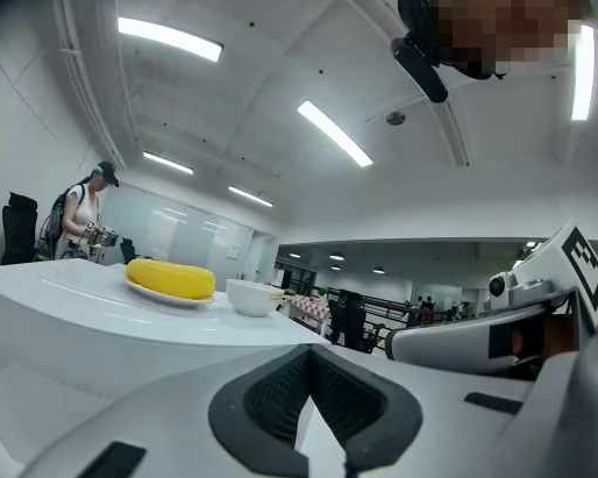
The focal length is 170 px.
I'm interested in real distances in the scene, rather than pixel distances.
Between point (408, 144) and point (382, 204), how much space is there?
3.890 ft

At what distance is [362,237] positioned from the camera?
340.6cm

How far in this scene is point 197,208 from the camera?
471.8 centimetres

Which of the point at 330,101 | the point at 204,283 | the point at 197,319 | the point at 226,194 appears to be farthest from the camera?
the point at 226,194

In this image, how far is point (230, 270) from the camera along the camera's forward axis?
16.815ft

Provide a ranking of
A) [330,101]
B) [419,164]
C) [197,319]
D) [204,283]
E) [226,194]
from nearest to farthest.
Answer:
[197,319], [204,283], [330,101], [419,164], [226,194]

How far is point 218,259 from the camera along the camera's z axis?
4.930 m

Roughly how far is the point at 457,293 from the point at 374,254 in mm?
3137

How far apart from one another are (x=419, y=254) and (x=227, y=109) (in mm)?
5622

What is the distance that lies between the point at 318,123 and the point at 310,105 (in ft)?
0.829

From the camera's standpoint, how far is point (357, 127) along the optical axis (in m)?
2.620

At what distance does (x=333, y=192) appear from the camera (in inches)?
173.08

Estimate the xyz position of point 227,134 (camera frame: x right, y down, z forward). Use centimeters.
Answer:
(-160.8, -238.0, 360.6)

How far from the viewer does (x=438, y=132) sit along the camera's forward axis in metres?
1.993

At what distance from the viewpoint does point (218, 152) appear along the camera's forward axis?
13.768 ft

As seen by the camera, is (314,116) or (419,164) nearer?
(314,116)

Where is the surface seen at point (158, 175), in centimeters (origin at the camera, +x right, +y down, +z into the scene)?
(-386.7, -185.9, 412.5)

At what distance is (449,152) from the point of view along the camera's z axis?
2.091 m

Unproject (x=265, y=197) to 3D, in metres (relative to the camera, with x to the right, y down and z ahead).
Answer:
(-1.071, -1.363, 5.650)

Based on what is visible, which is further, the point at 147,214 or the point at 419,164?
the point at 147,214

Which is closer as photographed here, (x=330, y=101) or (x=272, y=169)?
(x=330, y=101)

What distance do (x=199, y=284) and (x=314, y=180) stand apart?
15.490 feet

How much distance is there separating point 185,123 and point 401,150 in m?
4.522
